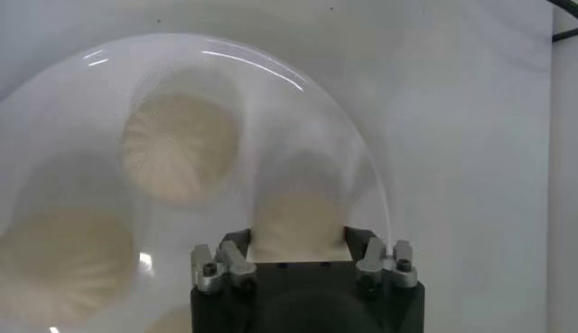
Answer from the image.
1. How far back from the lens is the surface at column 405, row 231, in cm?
Its depth is about 27.1 centimetres.
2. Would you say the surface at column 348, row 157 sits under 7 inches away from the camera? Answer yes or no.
no
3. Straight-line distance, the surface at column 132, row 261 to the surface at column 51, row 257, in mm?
About 51 millimetres.
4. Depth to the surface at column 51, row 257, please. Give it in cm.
That's 20.5 centimetres.
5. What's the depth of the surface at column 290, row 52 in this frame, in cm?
Close to 26.4 centimetres.
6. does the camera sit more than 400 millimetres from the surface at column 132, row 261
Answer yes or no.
no
